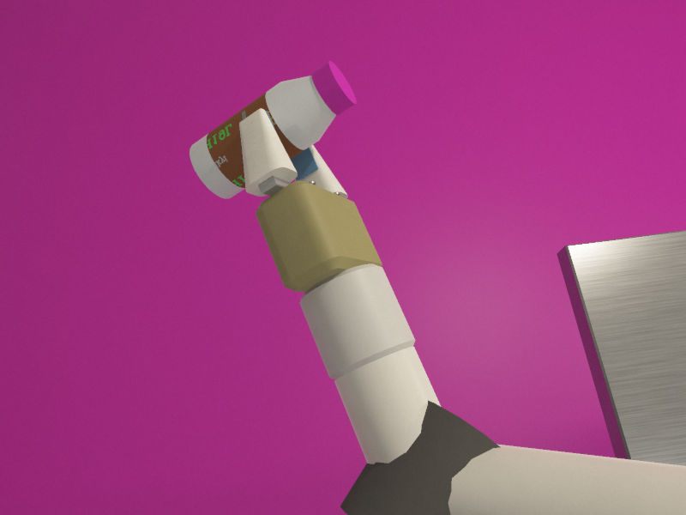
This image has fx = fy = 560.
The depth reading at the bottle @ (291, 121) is 1.1 ft.
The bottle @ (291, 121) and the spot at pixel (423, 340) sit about 3.4 ft from each other.
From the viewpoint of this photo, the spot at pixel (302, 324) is 4.3 ft away.
